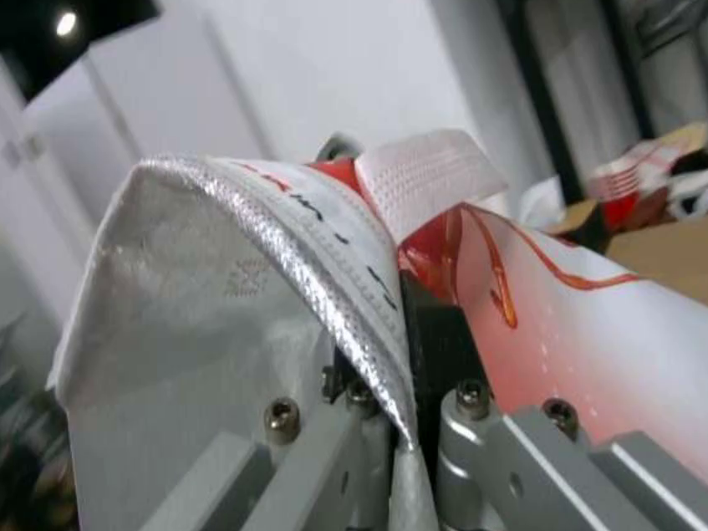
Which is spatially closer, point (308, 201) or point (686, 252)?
point (308, 201)

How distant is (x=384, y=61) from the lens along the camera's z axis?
1.02 metres

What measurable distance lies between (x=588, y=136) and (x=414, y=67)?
1.698 ft

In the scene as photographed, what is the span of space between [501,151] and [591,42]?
465 mm

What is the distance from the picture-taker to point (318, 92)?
1229mm

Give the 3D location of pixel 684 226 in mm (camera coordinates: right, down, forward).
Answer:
(592, -53, 716)

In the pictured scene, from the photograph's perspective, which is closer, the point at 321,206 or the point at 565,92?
the point at 321,206

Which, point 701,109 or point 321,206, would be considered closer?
point 321,206

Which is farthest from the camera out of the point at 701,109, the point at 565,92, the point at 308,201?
the point at 701,109

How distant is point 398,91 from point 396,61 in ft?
0.18

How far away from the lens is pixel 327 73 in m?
1.18

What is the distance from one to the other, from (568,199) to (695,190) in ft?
1.12

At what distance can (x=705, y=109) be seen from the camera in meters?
1.43

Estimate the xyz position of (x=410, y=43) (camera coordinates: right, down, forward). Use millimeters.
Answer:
(132, -383, 941)

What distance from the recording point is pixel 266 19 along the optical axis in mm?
1256

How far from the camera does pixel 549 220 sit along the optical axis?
2.608ft

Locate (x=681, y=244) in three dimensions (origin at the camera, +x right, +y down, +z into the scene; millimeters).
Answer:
(556, -27, 676)

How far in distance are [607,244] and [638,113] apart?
2.128 feet

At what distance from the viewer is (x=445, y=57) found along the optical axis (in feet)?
2.92

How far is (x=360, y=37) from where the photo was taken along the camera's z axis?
1044 millimetres

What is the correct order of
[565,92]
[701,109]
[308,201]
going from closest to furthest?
[308,201] < [565,92] < [701,109]

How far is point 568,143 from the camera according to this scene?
92.7cm

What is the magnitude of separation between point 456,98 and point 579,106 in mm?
411
